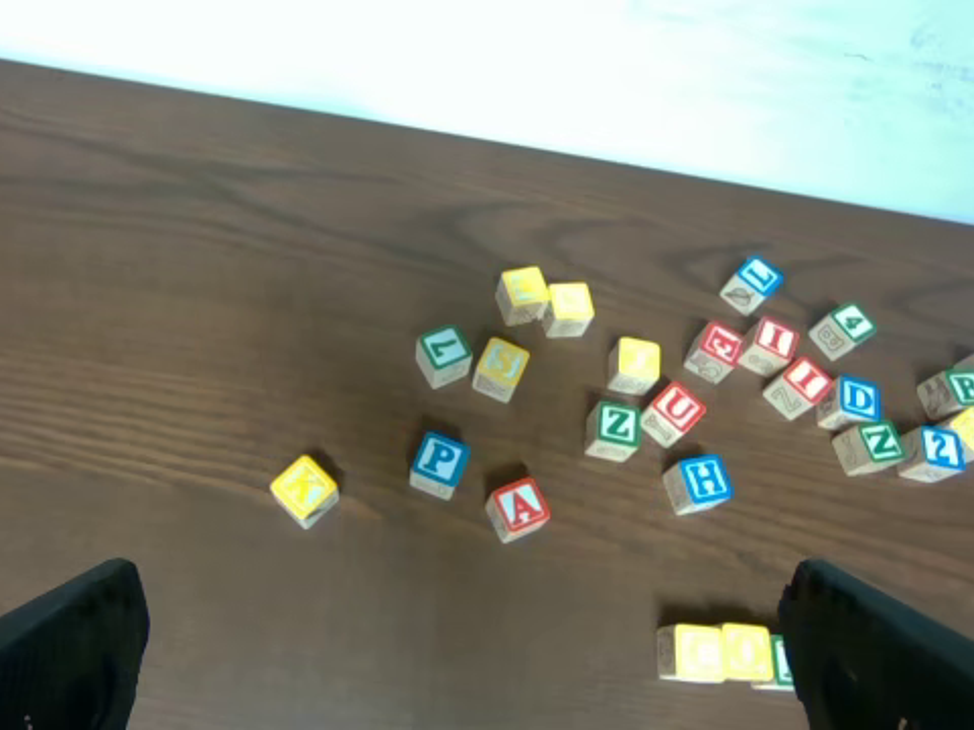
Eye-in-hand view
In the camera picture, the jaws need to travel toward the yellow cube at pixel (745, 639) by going down.
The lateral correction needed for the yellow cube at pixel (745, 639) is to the right.
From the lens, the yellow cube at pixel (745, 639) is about 0.395 meters away.
